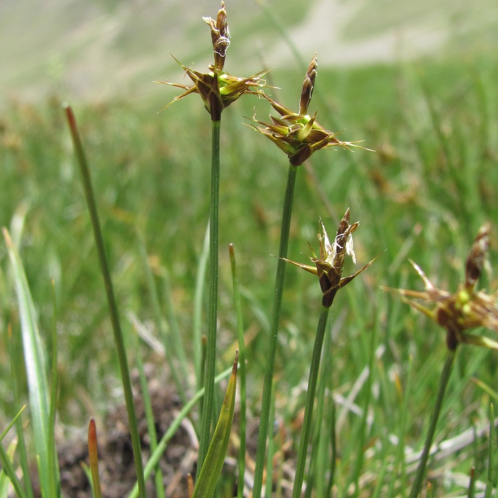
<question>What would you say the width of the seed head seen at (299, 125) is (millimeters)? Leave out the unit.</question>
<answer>13</answer>
